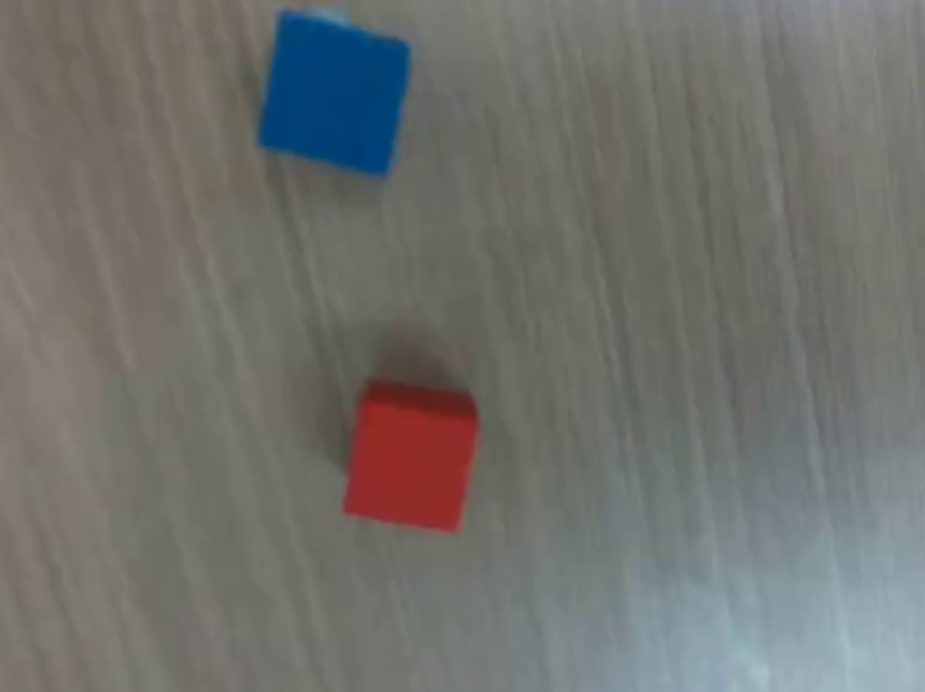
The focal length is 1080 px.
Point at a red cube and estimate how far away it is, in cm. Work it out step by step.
Position in the image: (416, 433)
Edges: (401, 521), (423, 388)
Apparent size = sqrt((423 - 401)^2 + (521 - 388)^2) = 135 px
True size ≈ 3.0 cm
Distance from the camera = focal length * true size / apparent size = 1080 * 3.0 / 135 = 24.0 cm
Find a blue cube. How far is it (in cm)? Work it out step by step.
Position in the image: (338, 75)
Edges: (270, 79), (400, 106)
Apparent size = sqrt((400 - 270)^2 + (106 - 79)^2) = 133 px
True size ≈ 2.5 cm
Distance from the camera = focal length * true size / apparent size = 1080 * 2.5 / 133 = 20.3 cm
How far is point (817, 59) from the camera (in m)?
0.233
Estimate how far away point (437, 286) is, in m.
0.241
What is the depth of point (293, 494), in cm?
25.1
